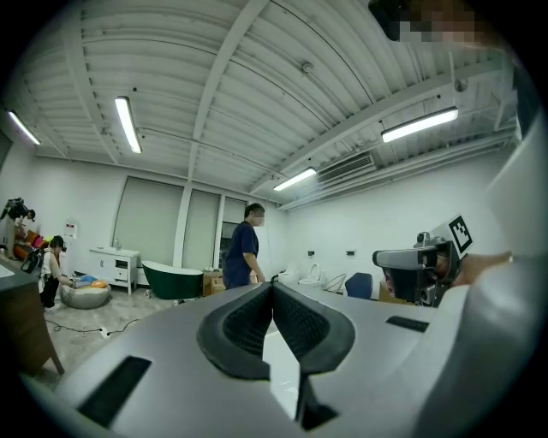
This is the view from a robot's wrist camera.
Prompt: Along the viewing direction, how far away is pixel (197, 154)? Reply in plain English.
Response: From where the picture was taken, pixel (197, 154) is about 2.15 metres away.

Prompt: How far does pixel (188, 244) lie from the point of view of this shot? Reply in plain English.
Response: Pixel (188, 244) has a depth from the camera of 2.78 metres.

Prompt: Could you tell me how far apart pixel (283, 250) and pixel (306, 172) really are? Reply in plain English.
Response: A straight line from pixel (283, 250) to pixel (306, 172) would be 2.68 metres long.

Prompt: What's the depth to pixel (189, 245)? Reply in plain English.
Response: The camera sees pixel (189, 245) at a depth of 2.79 metres.

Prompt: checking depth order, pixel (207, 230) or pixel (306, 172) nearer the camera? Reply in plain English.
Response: Comparing pixel (207, 230) and pixel (306, 172), the smaller distance from the camera belongs to pixel (306, 172).

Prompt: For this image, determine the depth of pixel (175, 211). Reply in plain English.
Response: The distance between the lens and pixel (175, 211) is 2.65 metres.

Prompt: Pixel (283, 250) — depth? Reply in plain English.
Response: The depth of pixel (283, 250) is 4.14 metres.

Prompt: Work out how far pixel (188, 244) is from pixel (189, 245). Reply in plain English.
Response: The estimated distance from pixel (189, 245) to pixel (188, 244) is 0.03 metres.

